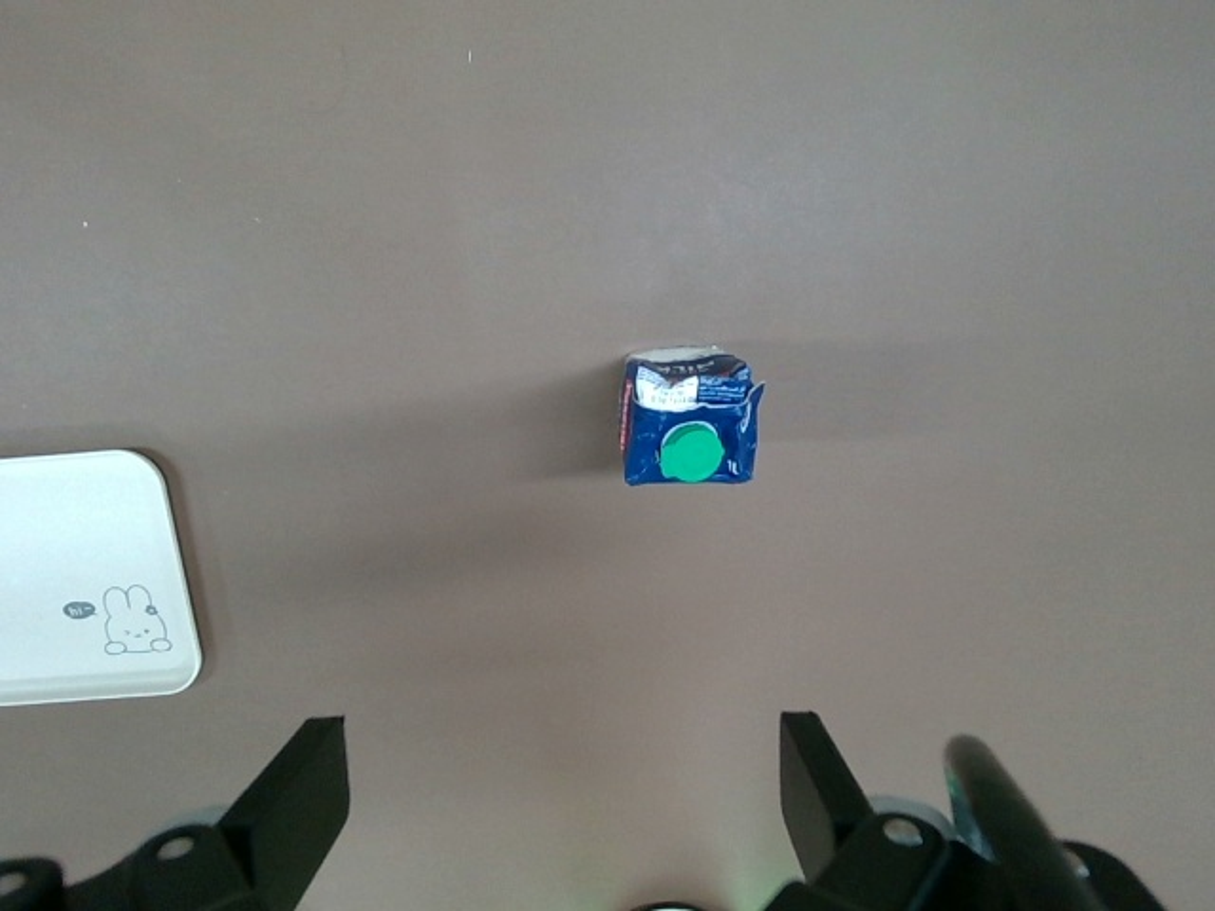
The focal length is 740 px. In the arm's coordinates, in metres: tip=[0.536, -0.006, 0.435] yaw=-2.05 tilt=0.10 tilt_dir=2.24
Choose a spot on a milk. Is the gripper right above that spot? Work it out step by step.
Milk: at (688, 424)
Where the gripper would land: (615, 420)
Gap right in the picture ≈ 0.044 m
Gap up in the picture ≈ 0.030 m
Picture right, in the arm's axes = (cos(yaw), sin(yaw)) = (cos(-2.05), sin(-2.05)) = (-0.461, -0.887)
Picture up, in the arm's axes = (-sin(yaw), cos(yaw)) = (0.887, -0.461)
Move = gap right × picture right + gap up × picture up = 0.044 × (-0.461, -0.887) + 0.030 × (0.887, -0.461) = (0.006, -0.053) m
Goal = tip + move = (0.536, -0.006) + (0.006, -0.053) = (0.542, -0.059) m
Distance to move = √(0.006² + (-0.053)²) = 0.053 m
Lined up (within 0.02 m)? 0.053 ≥ 0.02, so no
